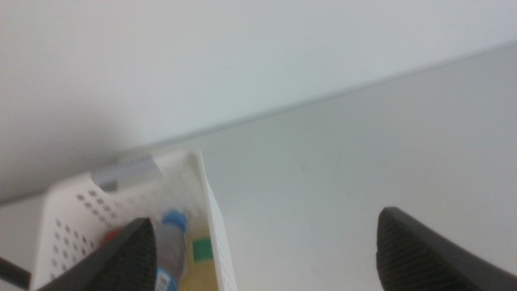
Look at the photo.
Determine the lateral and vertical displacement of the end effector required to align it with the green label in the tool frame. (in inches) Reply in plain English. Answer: Lining up the fingers on the green label means moving them 2.9 inches left and 8.8 inches down.
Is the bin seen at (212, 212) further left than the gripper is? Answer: yes
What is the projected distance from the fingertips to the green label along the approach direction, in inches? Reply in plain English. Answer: The approach depth from the fingertips to the green label is about 11.0 inches.
